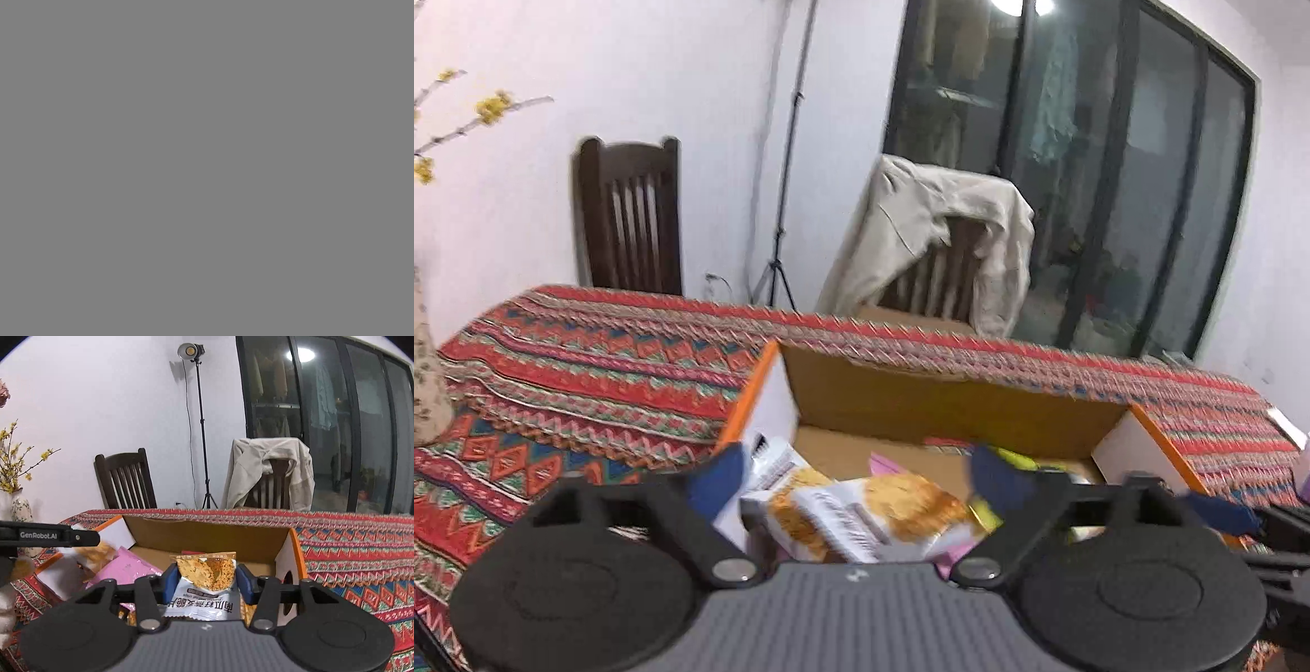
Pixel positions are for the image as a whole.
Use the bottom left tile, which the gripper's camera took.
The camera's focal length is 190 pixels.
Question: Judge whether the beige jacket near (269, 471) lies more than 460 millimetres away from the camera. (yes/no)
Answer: yes

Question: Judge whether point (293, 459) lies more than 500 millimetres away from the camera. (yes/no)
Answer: yes

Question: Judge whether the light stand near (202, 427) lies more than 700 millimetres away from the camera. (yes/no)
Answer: yes

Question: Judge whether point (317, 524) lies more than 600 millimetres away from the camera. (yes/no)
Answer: no

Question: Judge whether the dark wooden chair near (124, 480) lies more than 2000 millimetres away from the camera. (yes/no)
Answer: no

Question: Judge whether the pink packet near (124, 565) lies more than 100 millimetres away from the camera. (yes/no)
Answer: yes

